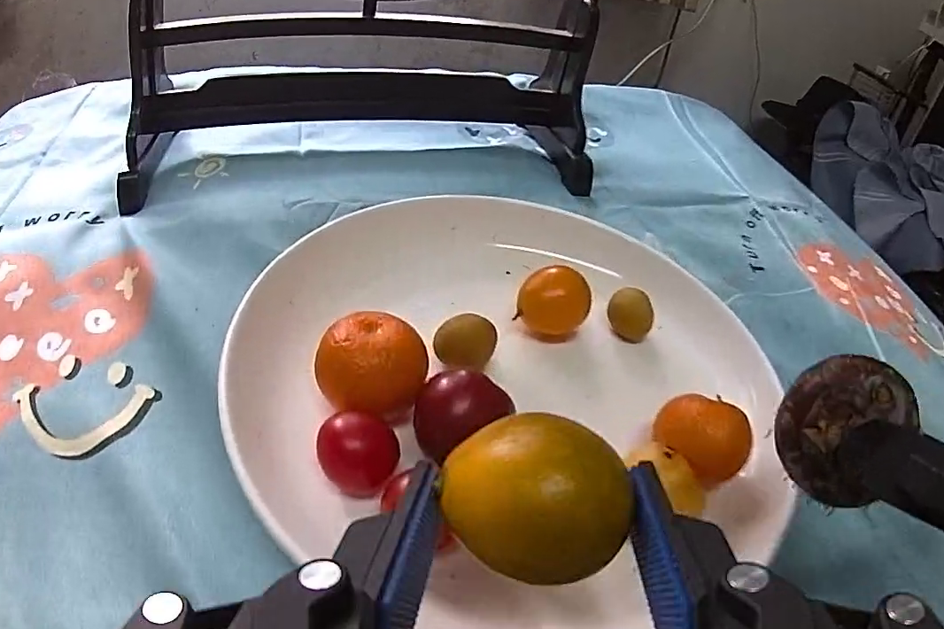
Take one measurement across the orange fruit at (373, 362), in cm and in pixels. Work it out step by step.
Actual size ~ 4.5 cm
Edge pixels: (315, 355), (428, 369)
Size in the image = sqrt((428 - 315)**2 + (369 - 355)**2) = 114 px
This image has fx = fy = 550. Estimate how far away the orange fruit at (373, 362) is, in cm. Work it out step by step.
Distance from the camera = focal length * actual size / size in the image = 550 * 4.5 / 114 = 21.7 cm
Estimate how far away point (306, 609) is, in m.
0.067
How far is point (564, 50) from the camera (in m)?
0.405
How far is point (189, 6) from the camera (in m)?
0.698
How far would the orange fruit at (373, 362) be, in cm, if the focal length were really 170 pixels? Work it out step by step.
Distance from the camera = focal length * actual size / size in the image = 170 * 4.5 / 114 = 6.7 cm
